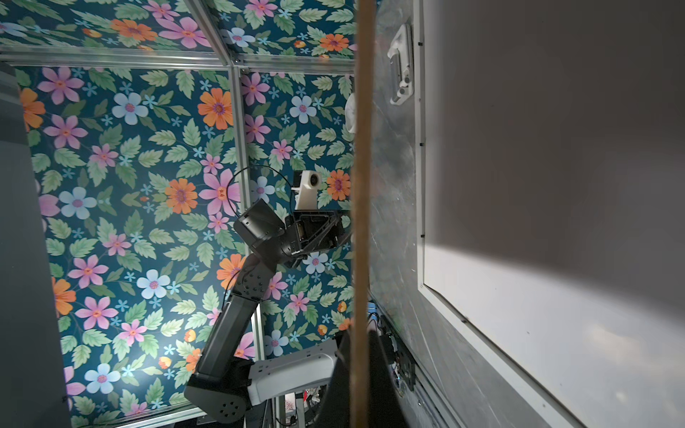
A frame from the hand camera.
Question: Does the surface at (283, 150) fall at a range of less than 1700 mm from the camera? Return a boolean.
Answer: True

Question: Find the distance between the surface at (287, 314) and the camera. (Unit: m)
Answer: Around 0.865 m.

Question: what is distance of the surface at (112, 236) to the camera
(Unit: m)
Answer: Around 0.736 m.

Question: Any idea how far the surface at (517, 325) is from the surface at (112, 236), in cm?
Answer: Around 104.6 cm.

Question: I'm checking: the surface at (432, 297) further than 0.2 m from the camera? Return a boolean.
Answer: True

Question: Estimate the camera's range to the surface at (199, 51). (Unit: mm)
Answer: Around 717 mm.

